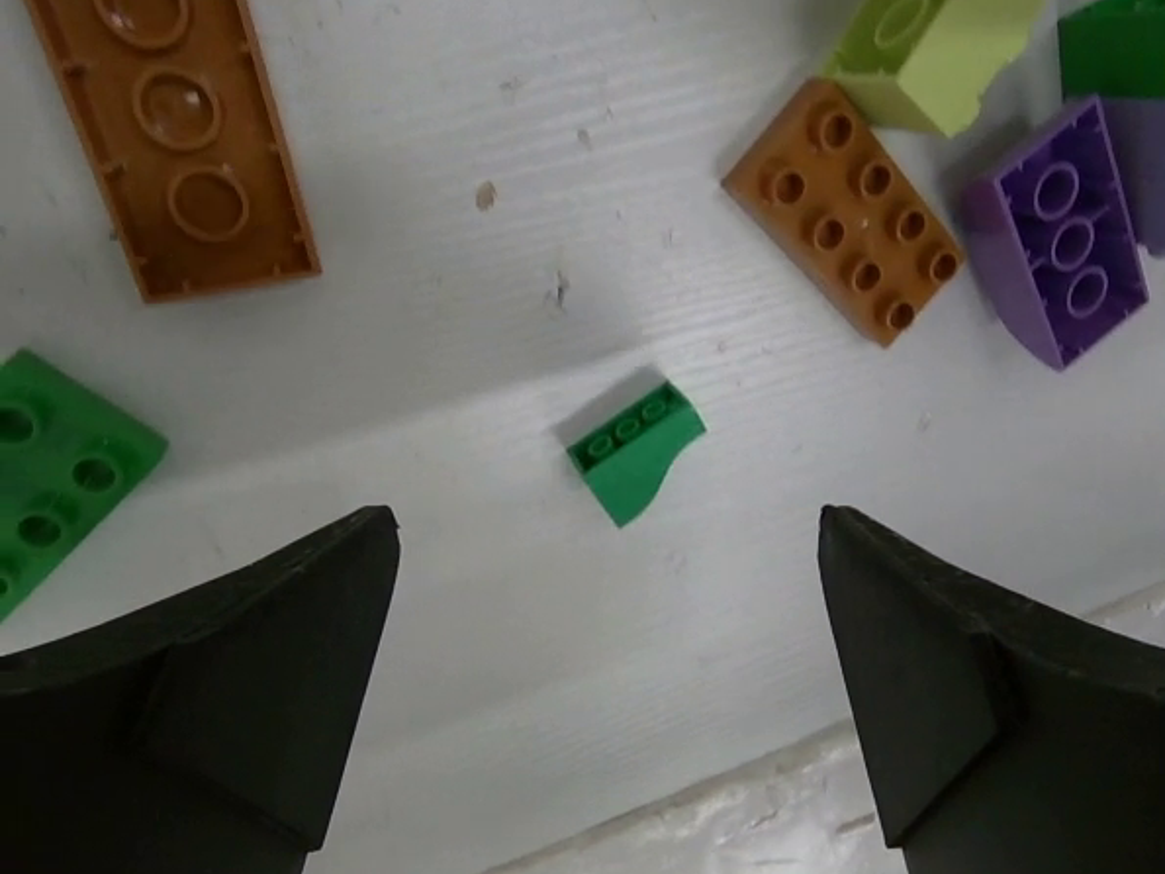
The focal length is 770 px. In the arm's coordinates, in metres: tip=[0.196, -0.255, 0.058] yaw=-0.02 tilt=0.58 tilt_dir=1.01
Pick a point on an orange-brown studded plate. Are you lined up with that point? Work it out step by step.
Orange-brown studded plate: pixel (149, 38)
Where the gripper would land: (547, 435)
Error right in the image ≈ -0.067 m
Error up in the image ≈ 0.087 m
Image right, in the arm's axes = (cos(yaw), sin(yaw)) = (cos(-0.02), sin(-0.02)) = (1.000, -0.020)
Image up, in the arm's axes = (-sin(yaw), cos(yaw)) = (0.020, 1.000)
Move = error right × image right + error up × image up = -0.067 × (1.000, -0.020) + 0.087 × (0.020, 1.000) = (-0.065, 0.088) m
Target = tip + move = (0.196, -0.255) + (-0.065, 0.088) = (0.131, -0.167) m
Distance to move = √((-0.065)² + 0.088²) = 0.109 m
Lined up (within 0.02 m)? 0.109 ≥ 0.02, so no
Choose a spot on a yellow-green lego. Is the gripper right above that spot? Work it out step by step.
Yellow-green lego: pixel (942, 26)
Where the gripper would land: (547, 435)
Error right in the image ≈ 0.074 m
Error up in the image ≈ 0.089 m
Image right, in the arm's axes = (cos(yaw), sin(yaw)) = (cos(-0.02), sin(-0.02)) = (1.000, -0.020)
Image up, in the arm's axes = (-sin(yaw), cos(yaw)) = (0.020, 1.000)
Move = error right × image right + error up × image up = 0.074 × (1.000, -0.020) + 0.089 × (0.020, 1.000) = (0.076, 0.088) m
Target = tip + move = (0.196, -0.255) + (0.076, 0.088) = (0.272, -0.167) m
Distance to move = √(0.076² + 0.088²) = 0.116 m
Lined up (within 0.02 m)? 0.116 ≥ 0.02, so no
